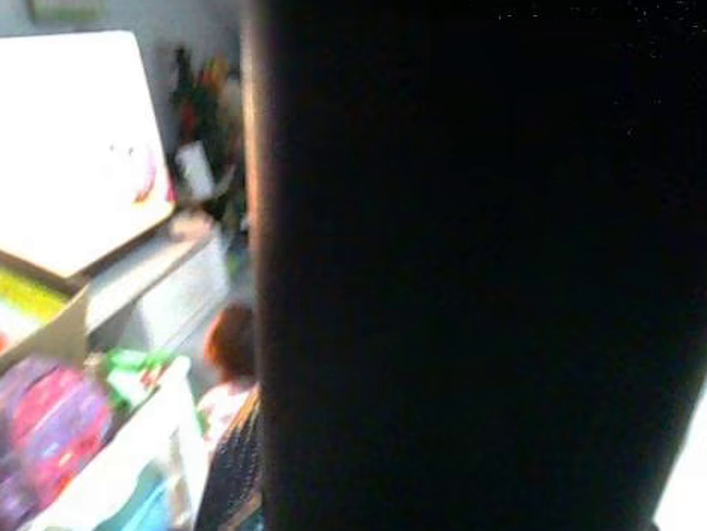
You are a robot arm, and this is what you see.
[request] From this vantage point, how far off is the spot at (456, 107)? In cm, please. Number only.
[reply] 6.0
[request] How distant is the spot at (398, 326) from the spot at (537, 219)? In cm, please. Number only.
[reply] 1.8
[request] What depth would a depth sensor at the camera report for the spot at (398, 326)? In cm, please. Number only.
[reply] 6.6
